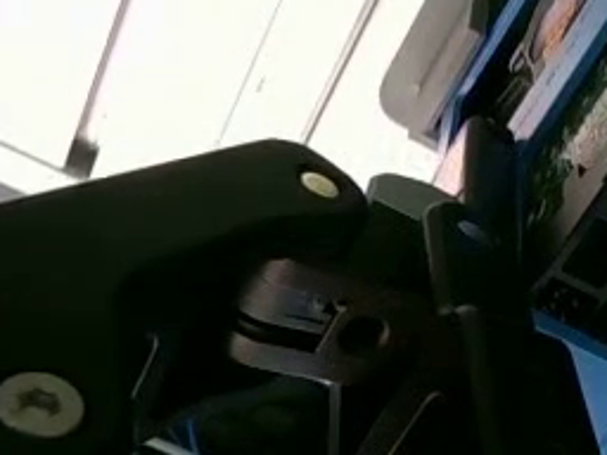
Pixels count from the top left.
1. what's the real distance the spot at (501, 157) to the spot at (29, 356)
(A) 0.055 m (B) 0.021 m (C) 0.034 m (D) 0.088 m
D
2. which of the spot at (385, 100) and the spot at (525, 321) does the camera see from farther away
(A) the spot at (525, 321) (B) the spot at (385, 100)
B
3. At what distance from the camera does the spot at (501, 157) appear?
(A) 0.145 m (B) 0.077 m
A
